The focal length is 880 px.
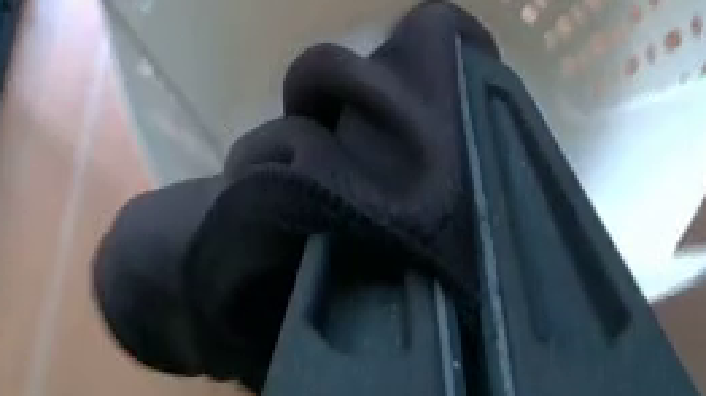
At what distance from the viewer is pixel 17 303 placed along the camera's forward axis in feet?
2.774

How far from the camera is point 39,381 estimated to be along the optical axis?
2.750 feet

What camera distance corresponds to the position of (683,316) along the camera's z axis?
875mm

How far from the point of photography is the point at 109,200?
0.861m

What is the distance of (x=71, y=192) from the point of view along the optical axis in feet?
2.832
